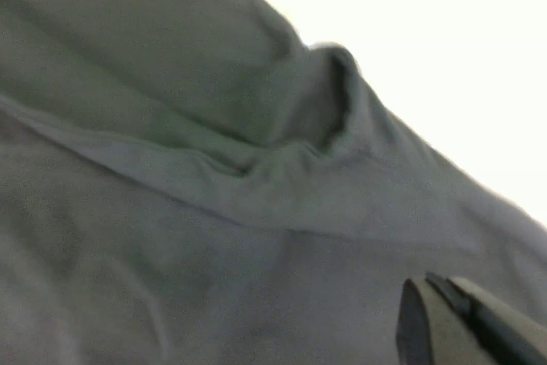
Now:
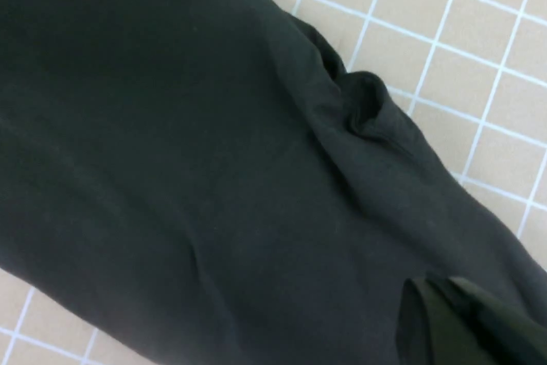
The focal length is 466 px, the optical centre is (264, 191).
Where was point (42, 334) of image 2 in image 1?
out of view
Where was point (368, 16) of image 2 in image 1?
out of view
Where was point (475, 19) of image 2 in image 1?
out of view
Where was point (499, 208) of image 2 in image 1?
[500, 180]
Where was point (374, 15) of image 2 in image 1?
out of view
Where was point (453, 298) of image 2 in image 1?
on the gripper
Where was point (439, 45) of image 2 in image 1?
out of view
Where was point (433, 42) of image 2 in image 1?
out of view
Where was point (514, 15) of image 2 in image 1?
out of view
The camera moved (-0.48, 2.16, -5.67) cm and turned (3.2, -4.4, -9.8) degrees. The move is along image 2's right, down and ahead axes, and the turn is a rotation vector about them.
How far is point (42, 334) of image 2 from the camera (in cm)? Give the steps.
In image 1: out of view, so can't triangulate
Estimated depth ≈ 30.0 cm
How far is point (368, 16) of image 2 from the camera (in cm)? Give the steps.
In image 1: out of view, so can't triangulate
Estimated depth ≈ 30.9 cm
